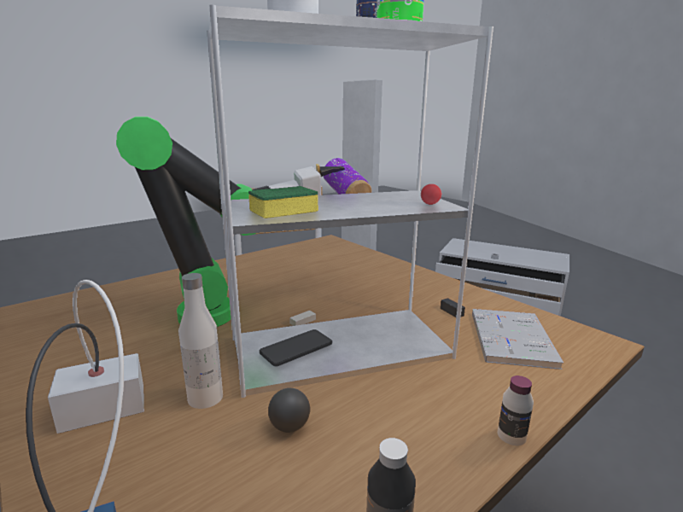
Compare the block at (451,307) with the ball at (430,194): which one is closer to the camera?
(A) the ball
(B) the block
Answer:
(A) the ball
Relative to point (27,397), how far back does point (575,407) sit?
(A) 0.111 m
(B) 0.067 m
(C) 0.184 m
(D) 0.303 m
Answer:
(D) 0.303 m
How far back from the lens is the bottle at (516,411)?
(A) 0.633 m
(B) 1.244 m
Answer:
(A) 0.633 m
Give the range difference of point (406,43) relative to point (225,166).
(A) 0.292 m
(B) 0.143 m
(C) 0.205 m
(D) 0.101 m
Answer:
(B) 0.143 m
What's the distance from my viewpoint to point (248,14)?
(A) 0.363 m
(B) 0.572 m
(C) 0.901 m
Answer:
(B) 0.572 m
Does point (254,491) fall at a range of less than 1 m from the camera?
(A) Yes
(B) No
Answer:
(A) Yes
I need to know: is point (395,346) over 2 m from the camera?
(A) Yes
(B) No
Answer:
(B) No
